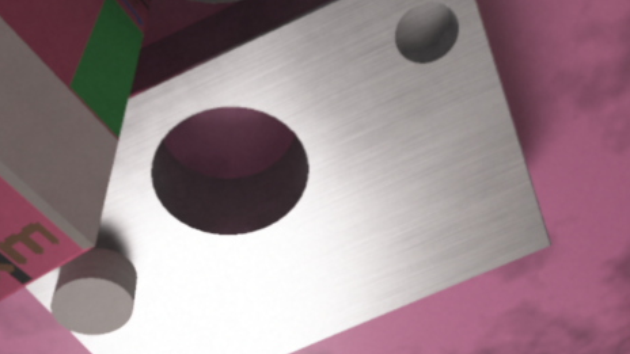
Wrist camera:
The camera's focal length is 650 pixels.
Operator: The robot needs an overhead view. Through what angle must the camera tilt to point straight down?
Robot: 36°
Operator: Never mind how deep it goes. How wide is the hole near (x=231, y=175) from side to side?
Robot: 0.038 m
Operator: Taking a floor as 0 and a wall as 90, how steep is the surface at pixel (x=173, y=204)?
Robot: 90°
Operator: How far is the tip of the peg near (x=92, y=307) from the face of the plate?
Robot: 0.011 m
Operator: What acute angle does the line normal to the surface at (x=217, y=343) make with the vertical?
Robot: 0°
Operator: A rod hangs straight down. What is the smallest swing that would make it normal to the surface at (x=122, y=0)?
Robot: 90°
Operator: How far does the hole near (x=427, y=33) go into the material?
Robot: 0.007 m
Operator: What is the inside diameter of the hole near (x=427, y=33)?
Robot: 0.015 m
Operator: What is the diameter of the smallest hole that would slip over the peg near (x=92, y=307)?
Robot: 0.020 m
